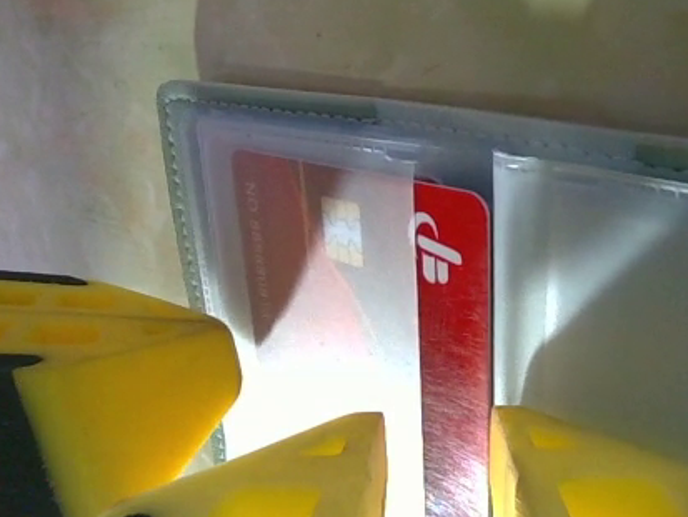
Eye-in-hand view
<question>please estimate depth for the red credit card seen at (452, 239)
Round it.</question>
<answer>About 10 cm from the camera.</answer>
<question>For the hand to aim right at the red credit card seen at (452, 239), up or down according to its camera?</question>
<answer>Up from the camera's view.</answer>
